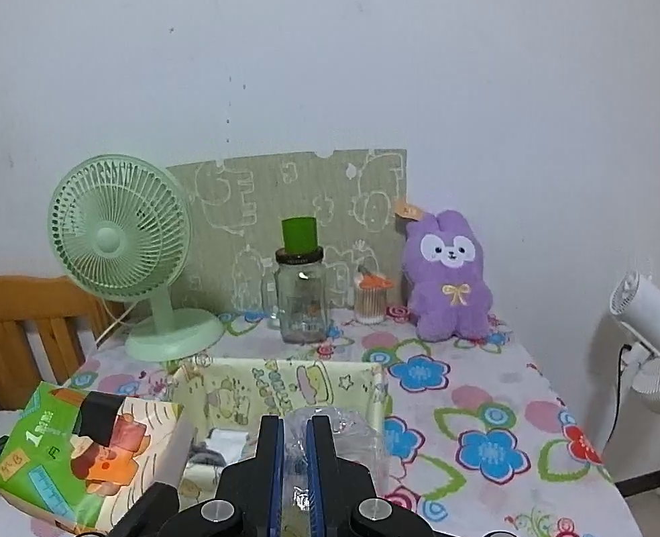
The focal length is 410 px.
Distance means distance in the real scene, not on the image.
Query: What is the distance between point (x=69, y=210) and point (x=353, y=534), measured point to point?
Result: ~56.5 cm.
Query: What is the distance between point (x=19, y=530) and point (x=115, y=499), measured point to point?
Result: ~33.1 cm.
Query: What is the distance between point (x=420, y=480) and point (x=131, y=203), measured point to point?
Result: ~46.5 cm.
Query: Is point (x=115, y=499) in excess of 20 cm from the lens? (yes/no)
Result: No.
Query: Quick one: point (x=353, y=534) or point (x=9, y=373), which is farther out from the camera?
Result: Point (x=9, y=373).
Query: I'd like the distance from the camera to point (x=420, y=480).
Result: ~34.8 cm.
